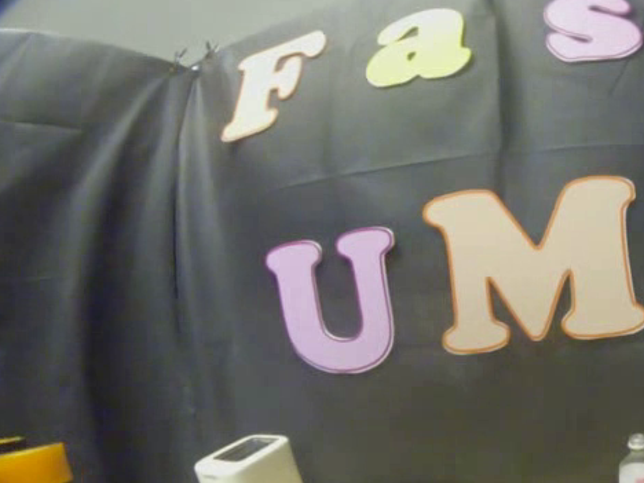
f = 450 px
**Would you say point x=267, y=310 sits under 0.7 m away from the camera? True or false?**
False

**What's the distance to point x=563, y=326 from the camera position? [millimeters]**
It's about 635 mm away.

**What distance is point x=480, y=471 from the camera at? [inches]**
It's roughly 26.7 in from the lens.

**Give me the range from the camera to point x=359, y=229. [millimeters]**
It's roughly 851 mm from the lens.

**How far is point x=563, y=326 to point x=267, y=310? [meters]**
My estimate is 0.597 m.

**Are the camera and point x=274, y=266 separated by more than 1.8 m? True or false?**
False

